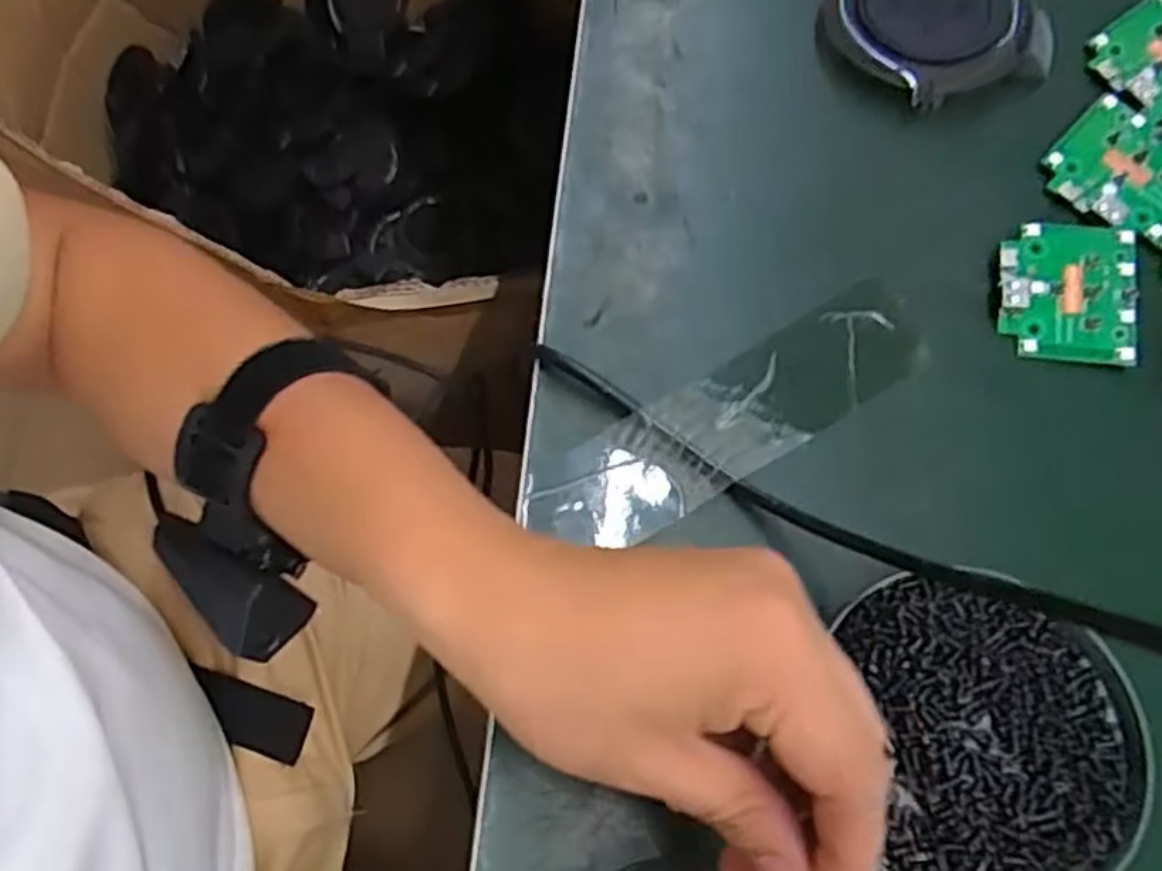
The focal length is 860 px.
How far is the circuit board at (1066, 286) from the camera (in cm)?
35.5
